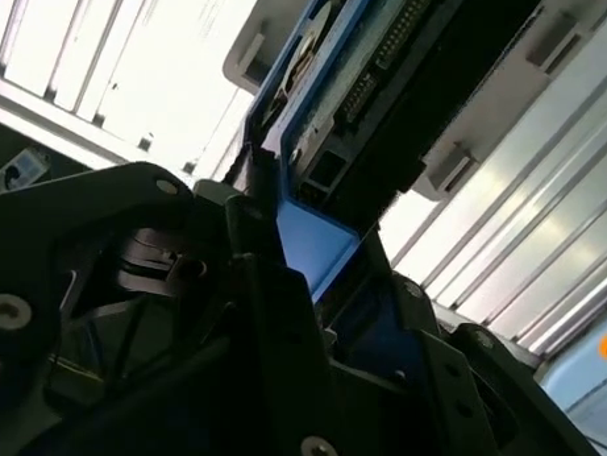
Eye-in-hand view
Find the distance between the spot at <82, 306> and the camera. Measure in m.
About 0.096 m
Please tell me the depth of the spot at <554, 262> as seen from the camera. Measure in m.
About 0.483 m
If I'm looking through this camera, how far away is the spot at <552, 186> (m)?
About 0.446 m
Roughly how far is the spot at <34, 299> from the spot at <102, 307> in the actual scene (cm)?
About 3.3 cm
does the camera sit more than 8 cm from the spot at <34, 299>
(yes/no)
No
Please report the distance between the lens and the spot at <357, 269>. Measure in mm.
About 136 mm
